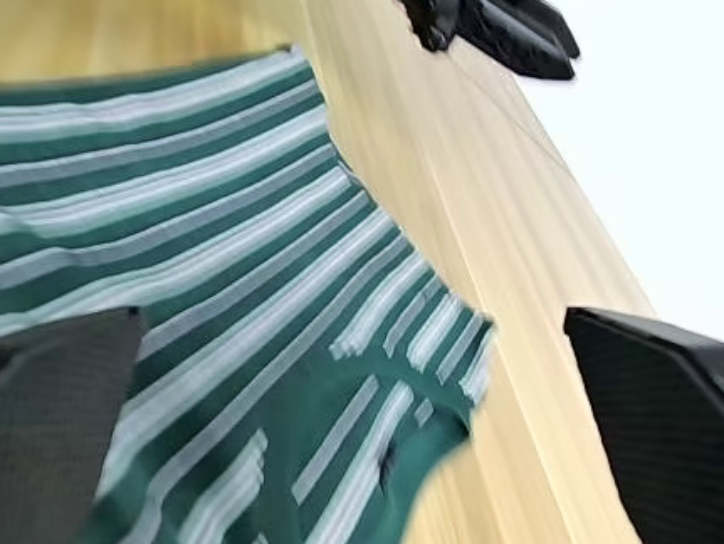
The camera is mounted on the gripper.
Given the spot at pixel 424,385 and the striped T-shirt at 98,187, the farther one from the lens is the spot at pixel 424,385.
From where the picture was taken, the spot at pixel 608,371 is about 91mm away.
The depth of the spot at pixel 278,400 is 222mm.
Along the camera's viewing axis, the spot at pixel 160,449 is 172mm out.
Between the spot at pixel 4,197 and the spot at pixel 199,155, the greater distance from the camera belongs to the spot at pixel 199,155.
